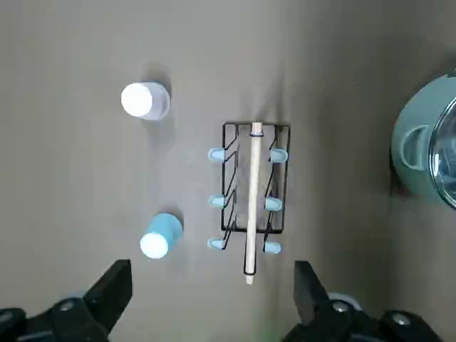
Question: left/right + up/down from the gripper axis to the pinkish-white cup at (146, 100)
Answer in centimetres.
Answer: left: 14.3, up: 13.8

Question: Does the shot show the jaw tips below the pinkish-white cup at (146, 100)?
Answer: yes

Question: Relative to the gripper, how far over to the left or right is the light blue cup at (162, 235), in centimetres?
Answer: left: 12.5

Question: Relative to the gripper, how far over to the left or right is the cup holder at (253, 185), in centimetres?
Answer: right: 3.9

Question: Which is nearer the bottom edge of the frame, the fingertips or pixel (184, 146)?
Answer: the fingertips

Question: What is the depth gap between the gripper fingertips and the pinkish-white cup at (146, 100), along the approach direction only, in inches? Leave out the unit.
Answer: 13.6

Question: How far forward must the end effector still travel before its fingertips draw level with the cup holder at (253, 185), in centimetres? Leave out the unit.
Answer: 24.6

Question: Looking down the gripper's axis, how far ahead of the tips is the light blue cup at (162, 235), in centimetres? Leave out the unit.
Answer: 36.0

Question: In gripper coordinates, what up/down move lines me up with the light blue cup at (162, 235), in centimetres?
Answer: down: 11.2

